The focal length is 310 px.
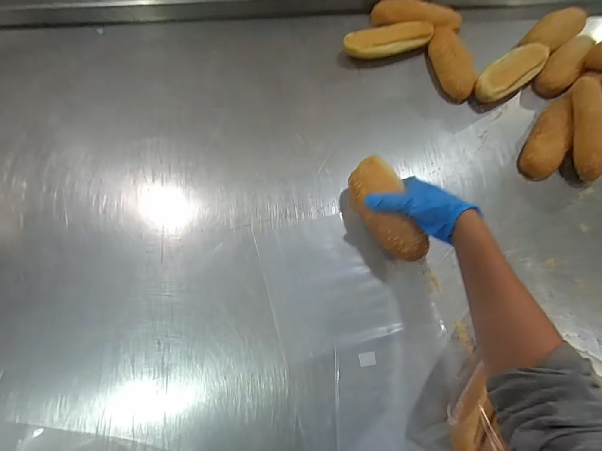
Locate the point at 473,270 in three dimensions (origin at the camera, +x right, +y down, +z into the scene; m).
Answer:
(0.187, 0.049, 0.339)

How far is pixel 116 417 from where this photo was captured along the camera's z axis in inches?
15.90

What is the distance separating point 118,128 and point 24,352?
37.5 centimetres

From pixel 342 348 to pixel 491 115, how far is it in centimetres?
49.6

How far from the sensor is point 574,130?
20.64 inches

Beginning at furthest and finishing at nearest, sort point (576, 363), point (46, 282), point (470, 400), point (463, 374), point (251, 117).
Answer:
point (251, 117) → point (46, 282) → point (463, 374) → point (470, 400) → point (576, 363)

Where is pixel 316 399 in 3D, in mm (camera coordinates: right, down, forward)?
(20, 230, 412)

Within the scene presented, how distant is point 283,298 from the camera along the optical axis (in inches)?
18.06

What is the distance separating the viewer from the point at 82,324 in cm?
43.9

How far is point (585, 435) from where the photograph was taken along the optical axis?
21.9 centimetres

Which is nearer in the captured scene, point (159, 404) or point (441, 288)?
point (159, 404)

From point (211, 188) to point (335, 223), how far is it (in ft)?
0.699

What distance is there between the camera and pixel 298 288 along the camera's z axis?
1.522 feet

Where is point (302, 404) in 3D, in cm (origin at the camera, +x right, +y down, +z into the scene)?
(0.1, 23.5, 40.9)

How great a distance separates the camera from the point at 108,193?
0.510 m

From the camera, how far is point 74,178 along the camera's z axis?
52.0 cm

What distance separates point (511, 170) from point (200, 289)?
551 mm

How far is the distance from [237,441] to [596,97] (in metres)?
0.767

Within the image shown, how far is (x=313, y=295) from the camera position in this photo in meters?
0.461

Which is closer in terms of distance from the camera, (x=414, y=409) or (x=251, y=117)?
(x=414, y=409)

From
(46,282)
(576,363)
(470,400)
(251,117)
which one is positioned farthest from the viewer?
(251,117)

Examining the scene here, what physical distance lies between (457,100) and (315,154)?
0.288 metres
